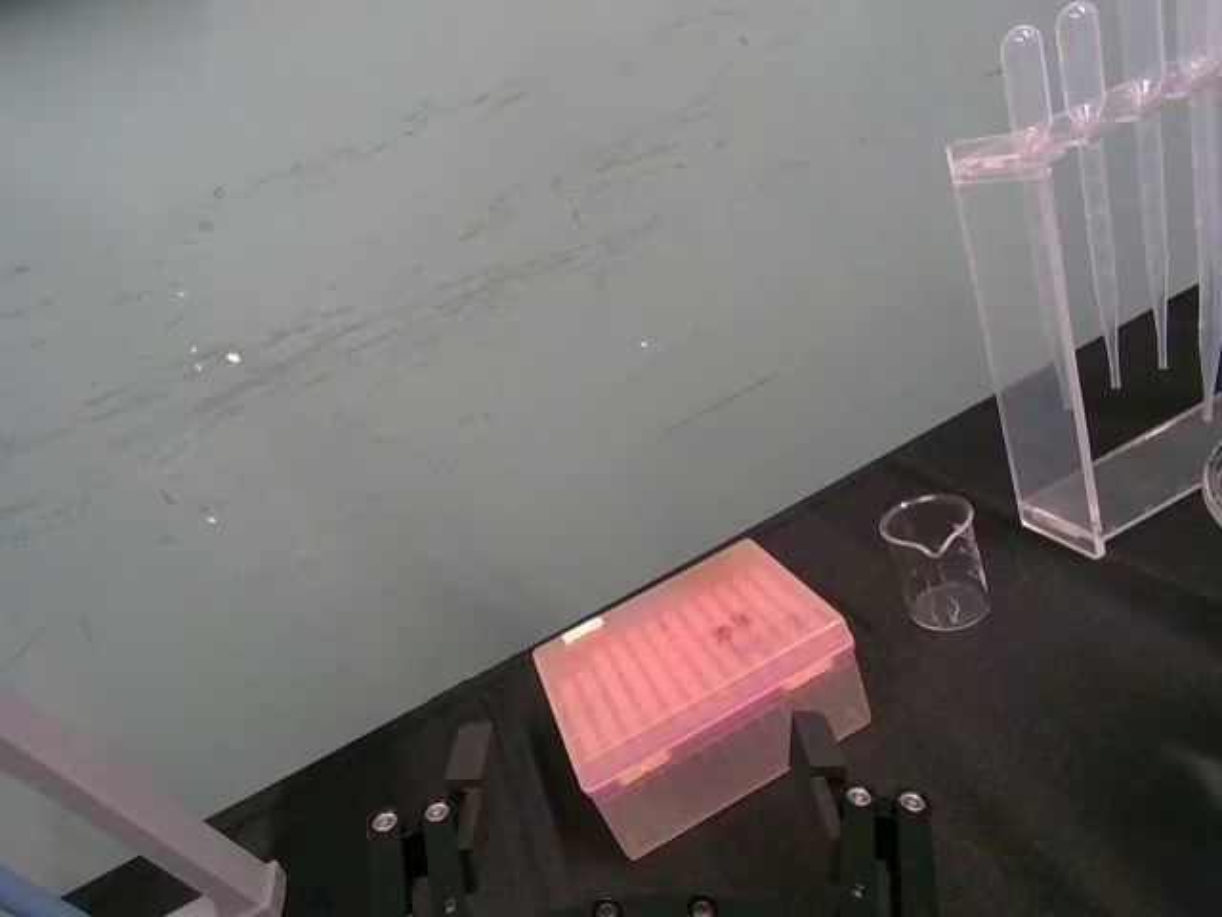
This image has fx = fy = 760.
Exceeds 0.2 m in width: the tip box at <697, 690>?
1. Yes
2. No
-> 2
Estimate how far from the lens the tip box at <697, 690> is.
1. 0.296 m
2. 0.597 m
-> 1
